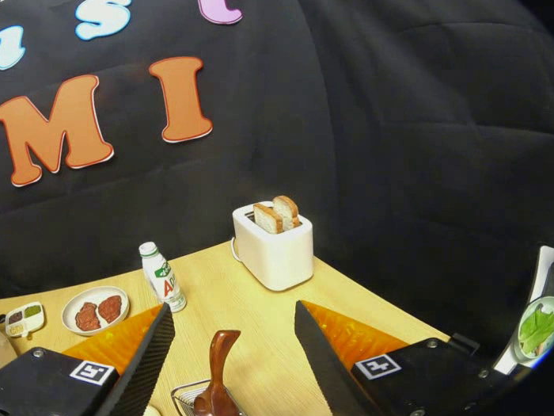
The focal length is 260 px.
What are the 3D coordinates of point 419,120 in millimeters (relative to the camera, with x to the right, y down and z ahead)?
(451, -284, 640)

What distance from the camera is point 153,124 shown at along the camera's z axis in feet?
2.100

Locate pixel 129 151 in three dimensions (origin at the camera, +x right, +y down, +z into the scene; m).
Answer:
(-0.427, -0.186, 0.629)

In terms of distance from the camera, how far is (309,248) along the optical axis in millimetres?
513

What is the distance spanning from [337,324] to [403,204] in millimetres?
771

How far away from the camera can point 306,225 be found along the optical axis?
502 millimetres

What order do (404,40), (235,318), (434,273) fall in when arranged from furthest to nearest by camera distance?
(434,273), (404,40), (235,318)

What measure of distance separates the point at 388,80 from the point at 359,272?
824 millimetres

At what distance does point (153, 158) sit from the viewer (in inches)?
26.58

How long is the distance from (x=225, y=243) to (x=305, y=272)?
33.7 centimetres

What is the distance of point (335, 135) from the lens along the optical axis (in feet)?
2.983

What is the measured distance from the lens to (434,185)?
671 mm

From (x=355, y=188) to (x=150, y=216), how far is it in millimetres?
727

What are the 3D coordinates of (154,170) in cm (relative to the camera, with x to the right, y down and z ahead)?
(-36.6, -12.7, 68.9)

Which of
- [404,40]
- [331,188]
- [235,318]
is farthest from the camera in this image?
[331,188]

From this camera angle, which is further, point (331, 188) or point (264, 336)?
point (331, 188)

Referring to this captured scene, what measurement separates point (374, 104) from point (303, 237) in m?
0.582

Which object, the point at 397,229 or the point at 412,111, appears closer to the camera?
the point at 412,111

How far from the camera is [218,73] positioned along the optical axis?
686 millimetres

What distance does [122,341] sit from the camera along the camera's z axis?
86 millimetres

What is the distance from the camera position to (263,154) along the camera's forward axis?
855 mm

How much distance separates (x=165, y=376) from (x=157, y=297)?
0.206 m

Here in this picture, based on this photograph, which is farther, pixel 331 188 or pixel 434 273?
pixel 331 188
